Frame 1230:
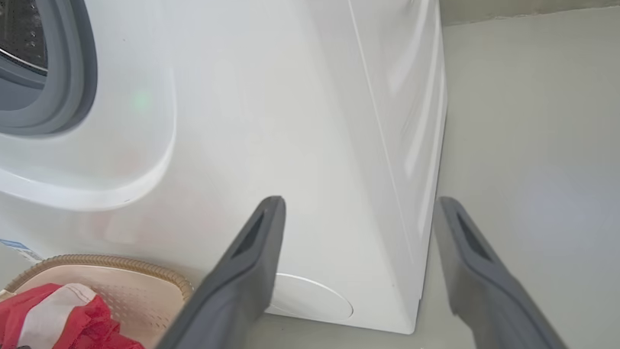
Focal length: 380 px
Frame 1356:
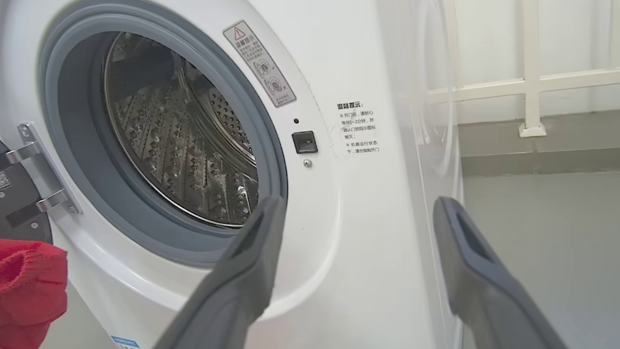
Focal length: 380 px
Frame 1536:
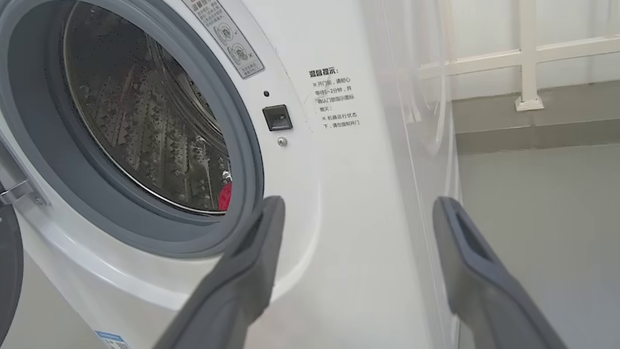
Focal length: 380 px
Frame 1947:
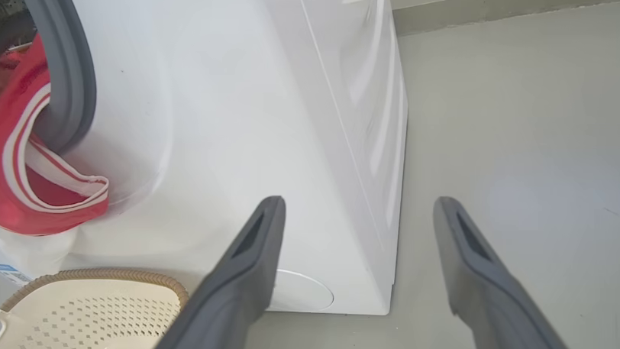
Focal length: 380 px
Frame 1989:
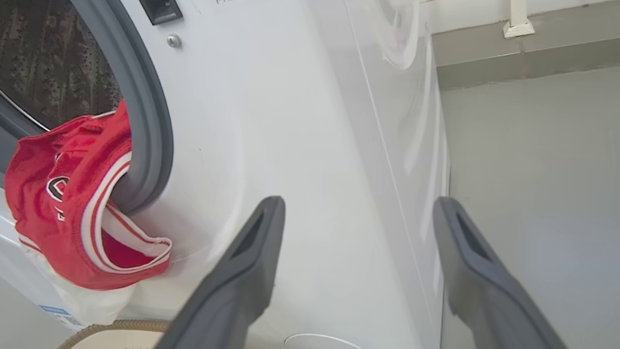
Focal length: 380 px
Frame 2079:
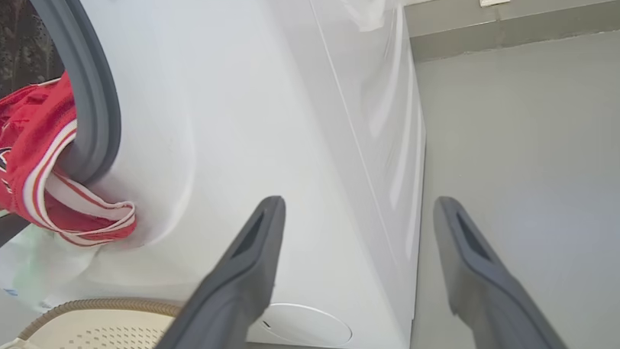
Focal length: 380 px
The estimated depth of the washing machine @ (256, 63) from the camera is 19 cm.
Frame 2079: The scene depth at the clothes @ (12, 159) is 29 cm.
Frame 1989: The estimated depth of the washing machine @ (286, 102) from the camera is 20 cm.
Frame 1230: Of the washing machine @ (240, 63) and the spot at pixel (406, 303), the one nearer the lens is the washing machine @ (240, 63).
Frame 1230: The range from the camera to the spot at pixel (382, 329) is 37 cm.
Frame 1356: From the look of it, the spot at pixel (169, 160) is 66 cm from the camera.
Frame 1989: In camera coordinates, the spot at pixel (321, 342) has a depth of 38 cm.
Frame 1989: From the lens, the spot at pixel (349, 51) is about 20 cm away.
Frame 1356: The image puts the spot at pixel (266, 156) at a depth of 37 cm.
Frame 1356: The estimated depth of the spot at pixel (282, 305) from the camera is 46 cm.
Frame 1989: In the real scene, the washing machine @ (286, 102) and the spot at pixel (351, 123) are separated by 4 cm, point to point.
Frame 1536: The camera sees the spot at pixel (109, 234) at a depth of 50 cm.
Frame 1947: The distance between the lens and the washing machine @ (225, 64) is 21 cm.
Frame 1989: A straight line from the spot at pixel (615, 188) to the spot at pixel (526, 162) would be 14 cm long.
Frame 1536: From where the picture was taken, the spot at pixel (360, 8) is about 22 cm away.
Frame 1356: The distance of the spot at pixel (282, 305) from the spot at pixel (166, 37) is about 32 cm.
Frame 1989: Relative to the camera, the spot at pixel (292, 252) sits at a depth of 29 cm.
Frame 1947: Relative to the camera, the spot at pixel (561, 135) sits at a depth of 53 cm.
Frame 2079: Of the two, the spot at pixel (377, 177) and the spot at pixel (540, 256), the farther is the spot at pixel (540, 256).
